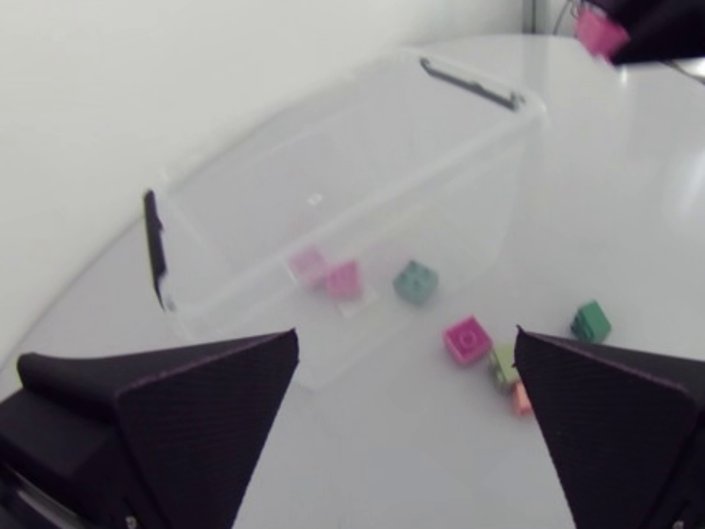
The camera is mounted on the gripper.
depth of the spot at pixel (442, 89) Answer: 31 centimeters
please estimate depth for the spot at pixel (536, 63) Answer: 62 centimeters
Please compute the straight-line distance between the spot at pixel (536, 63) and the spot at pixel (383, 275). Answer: 66 centimeters
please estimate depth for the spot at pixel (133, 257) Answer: 52 centimeters
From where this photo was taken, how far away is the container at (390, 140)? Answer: 38 centimeters
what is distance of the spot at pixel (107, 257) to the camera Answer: 54 centimeters
